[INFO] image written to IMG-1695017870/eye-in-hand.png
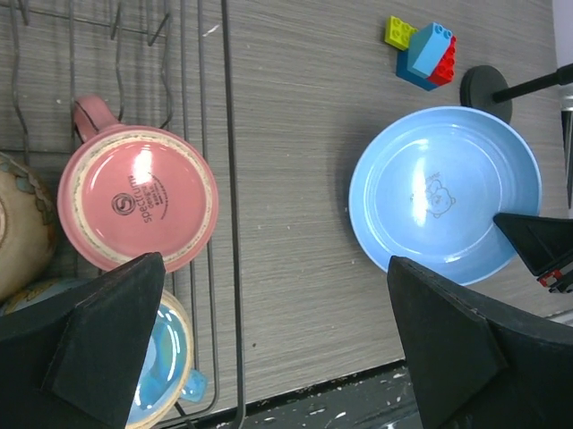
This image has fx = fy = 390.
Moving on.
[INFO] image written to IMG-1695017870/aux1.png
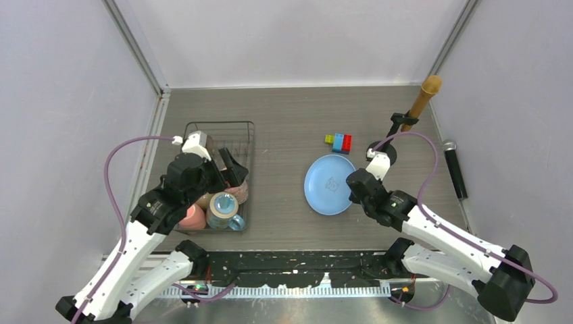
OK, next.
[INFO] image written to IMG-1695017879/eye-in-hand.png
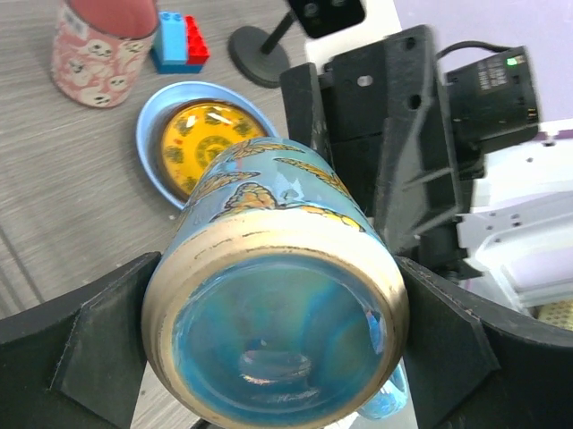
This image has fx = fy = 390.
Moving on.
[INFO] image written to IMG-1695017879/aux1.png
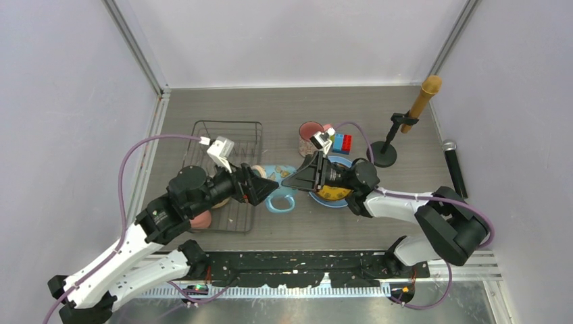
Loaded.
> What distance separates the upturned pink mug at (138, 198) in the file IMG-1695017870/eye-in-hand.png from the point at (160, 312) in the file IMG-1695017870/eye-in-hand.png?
approximately 6.5 centimeters
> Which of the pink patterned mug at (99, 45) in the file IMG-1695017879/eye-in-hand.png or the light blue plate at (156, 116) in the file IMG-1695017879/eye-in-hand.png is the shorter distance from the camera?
the pink patterned mug
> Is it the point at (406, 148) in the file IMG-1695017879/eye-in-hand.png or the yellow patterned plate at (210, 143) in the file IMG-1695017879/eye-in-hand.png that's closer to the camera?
the point at (406, 148) in the file IMG-1695017879/eye-in-hand.png
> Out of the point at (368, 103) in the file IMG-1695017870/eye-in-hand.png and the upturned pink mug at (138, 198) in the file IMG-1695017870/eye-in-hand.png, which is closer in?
the upturned pink mug at (138, 198) in the file IMG-1695017870/eye-in-hand.png
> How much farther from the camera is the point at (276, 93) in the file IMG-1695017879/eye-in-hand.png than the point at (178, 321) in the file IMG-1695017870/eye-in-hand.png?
39.4 centimeters
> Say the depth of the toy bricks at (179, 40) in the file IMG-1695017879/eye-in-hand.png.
approximately 48.6 centimeters
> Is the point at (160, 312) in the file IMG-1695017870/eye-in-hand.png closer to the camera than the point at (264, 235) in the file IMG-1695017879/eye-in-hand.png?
no
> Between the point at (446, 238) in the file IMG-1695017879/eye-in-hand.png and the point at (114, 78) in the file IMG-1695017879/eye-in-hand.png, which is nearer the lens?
the point at (114, 78) in the file IMG-1695017879/eye-in-hand.png
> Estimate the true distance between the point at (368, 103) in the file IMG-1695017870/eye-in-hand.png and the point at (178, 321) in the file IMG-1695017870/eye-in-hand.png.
approximately 36.5 centimeters
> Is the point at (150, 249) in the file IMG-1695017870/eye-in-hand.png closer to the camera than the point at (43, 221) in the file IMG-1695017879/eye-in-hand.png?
yes
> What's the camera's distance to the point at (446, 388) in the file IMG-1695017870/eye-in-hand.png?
approximately 9.7 centimeters
